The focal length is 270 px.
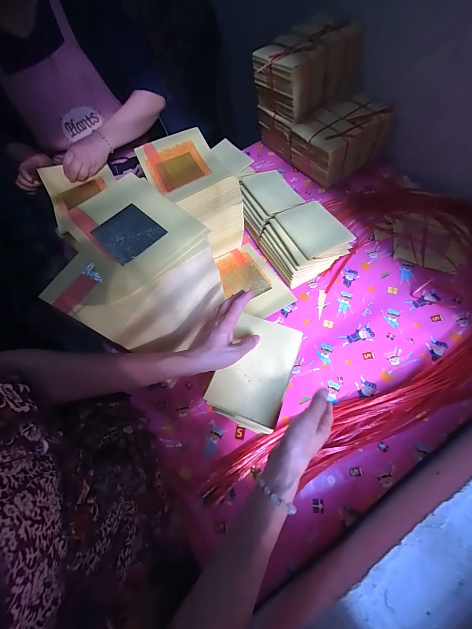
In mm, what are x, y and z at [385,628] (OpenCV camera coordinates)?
(170, 359, 311)

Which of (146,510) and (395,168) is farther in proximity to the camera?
(395,168)

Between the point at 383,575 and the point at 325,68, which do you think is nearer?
the point at 383,575

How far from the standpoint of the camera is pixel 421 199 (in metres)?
0.717

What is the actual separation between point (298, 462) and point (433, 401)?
35.7 centimetres

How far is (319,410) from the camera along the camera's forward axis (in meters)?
0.359

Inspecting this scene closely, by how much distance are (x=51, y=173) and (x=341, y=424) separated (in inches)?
34.82

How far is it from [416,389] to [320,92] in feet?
2.672

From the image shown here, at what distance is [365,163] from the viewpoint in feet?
2.635

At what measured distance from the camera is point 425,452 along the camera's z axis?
1.621ft

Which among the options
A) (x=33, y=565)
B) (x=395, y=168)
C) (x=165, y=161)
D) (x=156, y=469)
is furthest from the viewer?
(x=395, y=168)

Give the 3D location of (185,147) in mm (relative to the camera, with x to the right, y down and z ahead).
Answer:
(-119, -393, 640)

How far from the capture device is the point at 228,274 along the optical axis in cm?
72.1

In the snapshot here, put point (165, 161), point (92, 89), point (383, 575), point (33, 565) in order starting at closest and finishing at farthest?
point (33, 565)
point (383, 575)
point (165, 161)
point (92, 89)

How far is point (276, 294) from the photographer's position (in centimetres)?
67.9

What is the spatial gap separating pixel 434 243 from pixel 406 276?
0.115 meters

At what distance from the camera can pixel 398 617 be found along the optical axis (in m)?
0.314

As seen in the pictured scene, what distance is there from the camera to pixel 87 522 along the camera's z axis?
0.251 metres

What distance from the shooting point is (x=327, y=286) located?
67.4 cm

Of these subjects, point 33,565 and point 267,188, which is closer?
point 33,565

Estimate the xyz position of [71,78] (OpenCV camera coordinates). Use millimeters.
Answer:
(-418, -602, 694)

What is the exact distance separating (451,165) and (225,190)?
727 millimetres

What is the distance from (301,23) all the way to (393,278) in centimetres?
67.0
